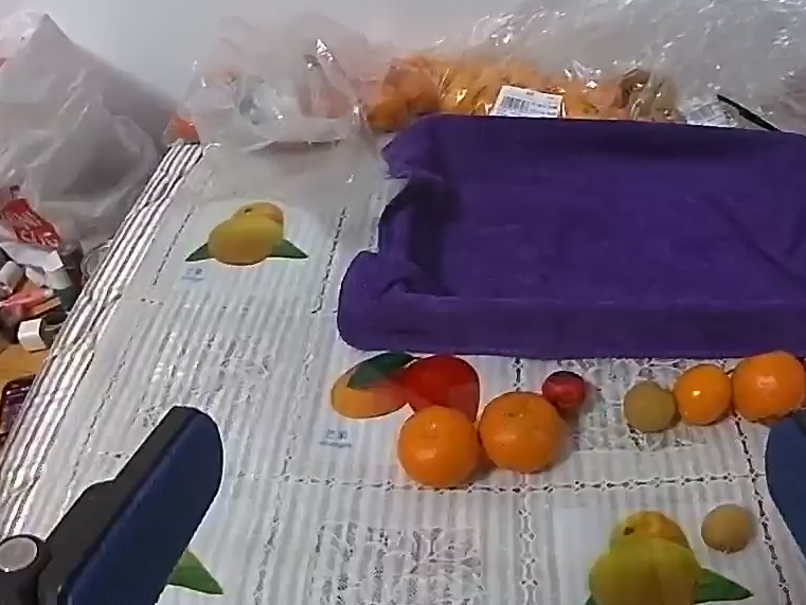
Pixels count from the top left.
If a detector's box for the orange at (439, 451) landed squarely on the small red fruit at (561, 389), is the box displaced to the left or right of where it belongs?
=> Right
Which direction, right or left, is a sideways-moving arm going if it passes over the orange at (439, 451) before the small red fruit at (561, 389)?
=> Right
